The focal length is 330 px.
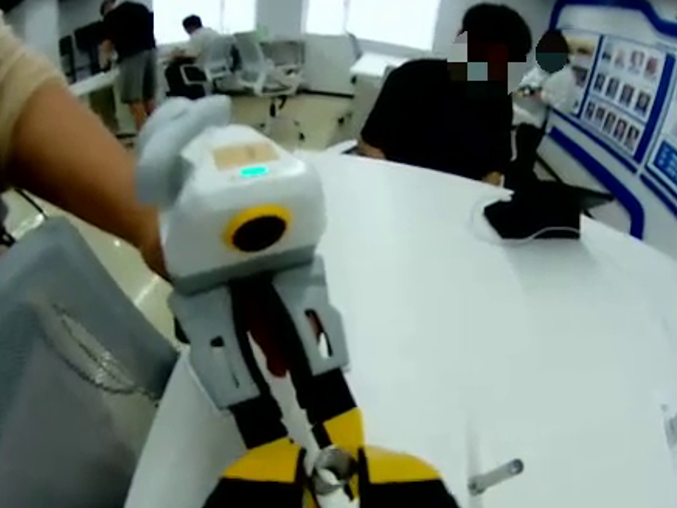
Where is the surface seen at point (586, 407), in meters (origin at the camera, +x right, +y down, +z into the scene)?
(0.264, 0.151, 0.241)

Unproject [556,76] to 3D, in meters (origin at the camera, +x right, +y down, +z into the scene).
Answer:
(1.477, -1.272, 1.625)

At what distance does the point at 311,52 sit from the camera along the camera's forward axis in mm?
3906

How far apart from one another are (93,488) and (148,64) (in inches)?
139.03

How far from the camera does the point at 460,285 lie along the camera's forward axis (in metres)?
0.363

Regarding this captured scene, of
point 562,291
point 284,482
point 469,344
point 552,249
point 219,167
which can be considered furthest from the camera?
point 552,249

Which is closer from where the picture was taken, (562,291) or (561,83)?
(562,291)

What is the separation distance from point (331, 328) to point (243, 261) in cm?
5.6

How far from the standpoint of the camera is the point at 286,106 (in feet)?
12.576

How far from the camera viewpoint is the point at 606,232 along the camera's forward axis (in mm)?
573

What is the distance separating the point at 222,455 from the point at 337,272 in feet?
0.727

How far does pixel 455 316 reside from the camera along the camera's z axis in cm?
32.5

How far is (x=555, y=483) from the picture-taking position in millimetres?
182

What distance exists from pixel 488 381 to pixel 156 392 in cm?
30.4

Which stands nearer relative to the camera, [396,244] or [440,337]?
[440,337]

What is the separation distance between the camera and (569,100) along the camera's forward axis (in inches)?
65.70

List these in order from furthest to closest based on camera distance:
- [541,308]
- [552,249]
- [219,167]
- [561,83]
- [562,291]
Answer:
[561,83] > [552,249] > [562,291] > [541,308] > [219,167]

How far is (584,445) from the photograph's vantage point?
0.208 meters

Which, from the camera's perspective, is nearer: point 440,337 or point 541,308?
point 440,337

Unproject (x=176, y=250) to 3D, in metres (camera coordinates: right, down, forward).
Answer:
(-0.070, -0.003, 0.130)

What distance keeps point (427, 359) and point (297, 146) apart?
2677mm

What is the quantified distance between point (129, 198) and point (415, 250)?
1.053 ft

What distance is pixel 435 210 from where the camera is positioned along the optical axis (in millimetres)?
489
